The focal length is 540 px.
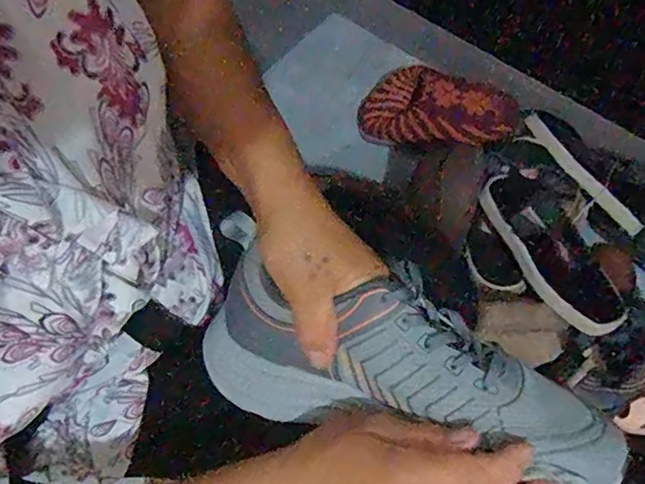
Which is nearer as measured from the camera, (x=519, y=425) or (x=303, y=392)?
(x=519, y=425)

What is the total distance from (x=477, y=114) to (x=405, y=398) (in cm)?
53.4

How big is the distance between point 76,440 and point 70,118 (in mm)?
255

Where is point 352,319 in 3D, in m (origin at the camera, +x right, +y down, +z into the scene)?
(0.018, 0.046, 0.321)

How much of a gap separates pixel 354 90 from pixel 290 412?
0.60 metres

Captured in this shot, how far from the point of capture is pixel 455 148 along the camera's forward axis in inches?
30.10

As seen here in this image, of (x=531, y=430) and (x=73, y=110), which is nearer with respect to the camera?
(x=73, y=110)

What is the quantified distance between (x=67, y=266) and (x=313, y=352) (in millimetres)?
145

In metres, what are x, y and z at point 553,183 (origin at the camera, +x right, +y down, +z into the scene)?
(0.302, -0.077, 0.707)

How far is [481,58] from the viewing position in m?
0.76

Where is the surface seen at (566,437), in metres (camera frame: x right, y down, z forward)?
(0.140, 0.112, 0.311)

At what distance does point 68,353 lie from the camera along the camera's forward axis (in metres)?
0.29

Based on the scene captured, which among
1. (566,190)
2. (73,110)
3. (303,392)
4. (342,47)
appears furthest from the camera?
(342,47)

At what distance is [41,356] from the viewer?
281 millimetres

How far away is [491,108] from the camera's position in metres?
0.75

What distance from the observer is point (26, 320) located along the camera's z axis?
270 millimetres

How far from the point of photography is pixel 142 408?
40.3 centimetres

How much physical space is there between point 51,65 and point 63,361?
0.15m

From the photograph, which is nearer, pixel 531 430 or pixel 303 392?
pixel 531 430

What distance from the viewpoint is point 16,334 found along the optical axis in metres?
0.27

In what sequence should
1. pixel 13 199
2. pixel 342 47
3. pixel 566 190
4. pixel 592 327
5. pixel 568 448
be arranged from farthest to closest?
1. pixel 342 47
2. pixel 566 190
3. pixel 592 327
4. pixel 568 448
5. pixel 13 199

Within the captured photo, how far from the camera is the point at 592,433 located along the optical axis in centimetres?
31.7

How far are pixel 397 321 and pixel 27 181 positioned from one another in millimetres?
207
